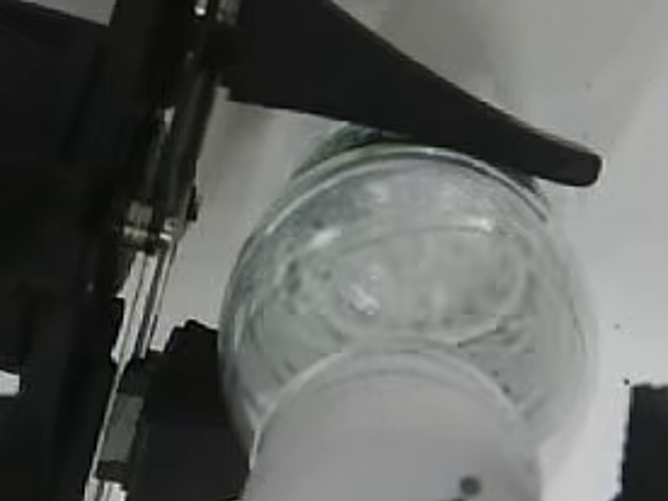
Say the depth of the surface at <400, 412>. Reply in plain English.
Approximately 4.8in.
how about the surface at <180, 39>, is it farther than 6in from the camera
yes
Tell me the distance from the viewpoint to the surface at <139, 199>. Reply in plain English.
It's about 8.3in away.
Find out if the surface at <238, 388> is farther than 10in from the camera
no
Which one is more in the foreground, the surface at <623, 274> or the surface at <175, 492>? Reply in plain English.
Going with the surface at <175, 492>.
what depth is the surface at <410, 127> at
Reply in plain English.
It's roughly 8.6in from the lens.
